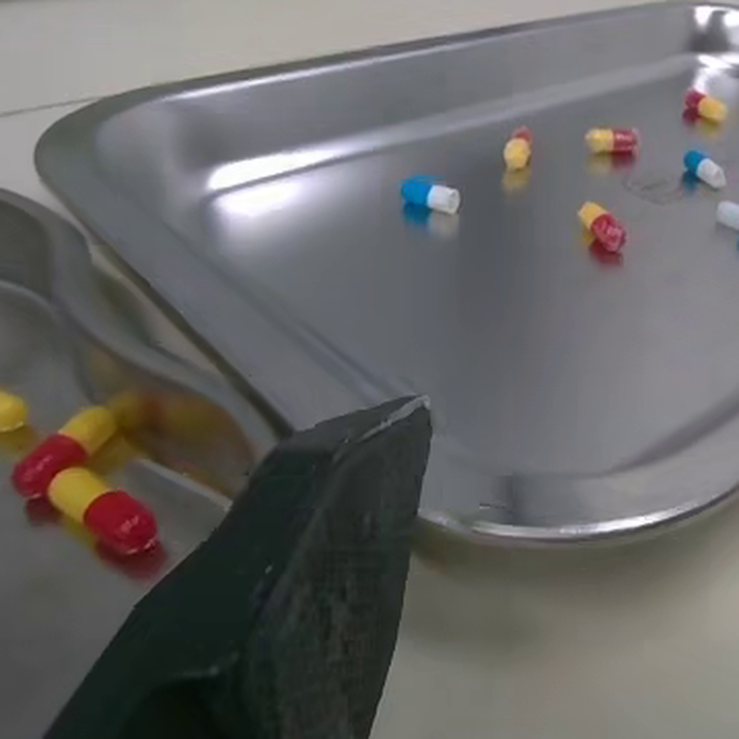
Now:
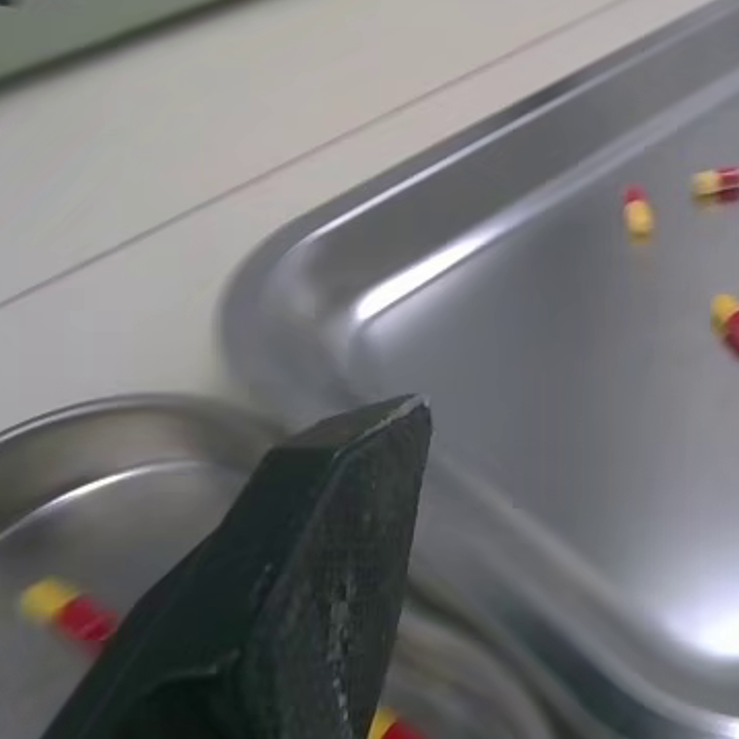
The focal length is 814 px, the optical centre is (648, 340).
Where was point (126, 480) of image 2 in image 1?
out of view
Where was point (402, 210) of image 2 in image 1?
[278, 102]
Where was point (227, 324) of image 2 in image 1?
[55, 137]
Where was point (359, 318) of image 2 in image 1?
[209, 187]
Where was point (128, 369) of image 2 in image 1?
out of view
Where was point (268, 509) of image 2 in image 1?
on the gripper
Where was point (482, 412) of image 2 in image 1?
[320, 268]
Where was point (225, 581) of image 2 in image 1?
on the gripper
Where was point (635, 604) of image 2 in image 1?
[440, 421]
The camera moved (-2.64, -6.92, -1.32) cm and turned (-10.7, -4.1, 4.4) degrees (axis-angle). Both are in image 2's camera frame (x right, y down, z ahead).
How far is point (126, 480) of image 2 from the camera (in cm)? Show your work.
Match in image 1: out of view, so can't triangulate
Depth ≈ 18.5 cm
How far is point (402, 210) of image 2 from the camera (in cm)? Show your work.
Match in image 1: (278, 102)
Lens distortion: small
With the camera's turn undone = (278, 102) rotated by (10.7, 4.1, -4.4) degrees = (299, -35)
Disparity in y = -35 - 210 = -245 px
Pixels from centre = -35 - 340 = -375 px
Depth = (focal length * move down - pixels from centre * move ahead) / disparity = (814 * (-6.92) - (-375) * (-1.32)) / (-245) = (-5632.88 - 495) / (-245) = -6127.88 / (-245) = 25.0 cm
